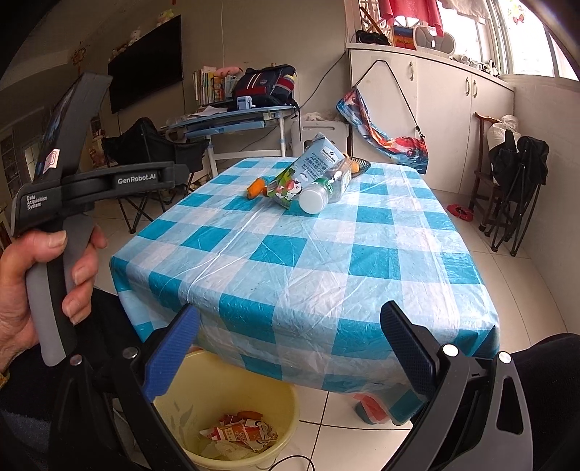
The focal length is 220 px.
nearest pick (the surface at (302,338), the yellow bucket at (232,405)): The surface at (302,338).
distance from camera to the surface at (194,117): 1148 millimeters.
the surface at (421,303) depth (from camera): 172 millimeters.
